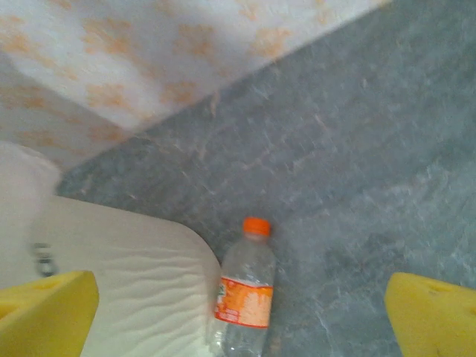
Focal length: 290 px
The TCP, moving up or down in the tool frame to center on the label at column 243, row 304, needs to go 17.5cm down.
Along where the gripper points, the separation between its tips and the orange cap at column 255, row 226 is 20.4cm.
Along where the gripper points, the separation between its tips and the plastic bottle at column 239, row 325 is 12.7cm.
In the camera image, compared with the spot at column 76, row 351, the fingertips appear higher.
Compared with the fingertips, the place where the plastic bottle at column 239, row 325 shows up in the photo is lower.
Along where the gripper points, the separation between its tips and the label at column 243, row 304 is 14.0cm.
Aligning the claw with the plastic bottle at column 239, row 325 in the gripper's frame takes 0.2cm to the left and 19.0cm down.
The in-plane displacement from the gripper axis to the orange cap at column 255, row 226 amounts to 1.6cm to the right and 12.4cm down.
